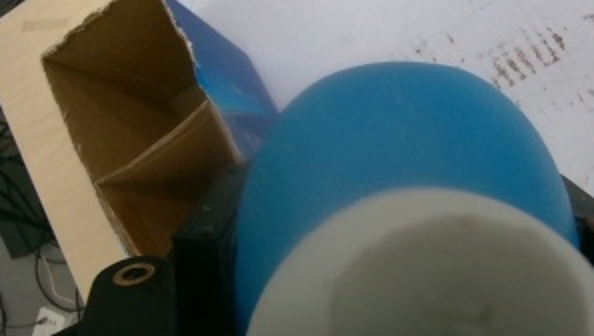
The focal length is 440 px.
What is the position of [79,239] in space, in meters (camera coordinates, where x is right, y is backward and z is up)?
(-0.248, -0.527, -0.081)

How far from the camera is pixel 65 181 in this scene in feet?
1.75

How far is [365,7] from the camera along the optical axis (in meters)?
0.41

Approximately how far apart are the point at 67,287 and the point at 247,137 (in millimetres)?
1255

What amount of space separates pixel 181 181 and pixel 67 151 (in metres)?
0.24

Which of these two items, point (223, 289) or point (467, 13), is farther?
point (467, 13)

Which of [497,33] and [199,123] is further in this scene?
[497,33]

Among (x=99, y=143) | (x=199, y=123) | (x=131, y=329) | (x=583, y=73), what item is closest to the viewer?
(x=131, y=329)

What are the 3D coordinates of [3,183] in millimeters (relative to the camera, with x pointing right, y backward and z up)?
(-831, -1327, -42)

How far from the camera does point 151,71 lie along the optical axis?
39.9cm

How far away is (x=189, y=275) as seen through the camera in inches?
3.44

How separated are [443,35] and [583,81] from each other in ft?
0.43

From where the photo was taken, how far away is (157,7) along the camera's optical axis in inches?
12.71

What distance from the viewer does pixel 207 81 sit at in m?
0.29

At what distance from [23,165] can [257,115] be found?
3.907 ft

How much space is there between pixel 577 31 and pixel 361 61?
0.643 feet

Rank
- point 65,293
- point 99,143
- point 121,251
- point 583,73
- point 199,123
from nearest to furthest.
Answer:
point 199,123
point 99,143
point 583,73
point 121,251
point 65,293

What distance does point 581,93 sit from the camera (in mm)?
357

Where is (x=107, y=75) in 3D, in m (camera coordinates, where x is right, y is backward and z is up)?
(-0.154, -0.371, 0.076)

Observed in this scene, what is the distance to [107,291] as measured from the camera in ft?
0.26

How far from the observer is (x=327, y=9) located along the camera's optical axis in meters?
0.43

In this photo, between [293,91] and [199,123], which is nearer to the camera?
[199,123]

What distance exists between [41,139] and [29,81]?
0.07 m
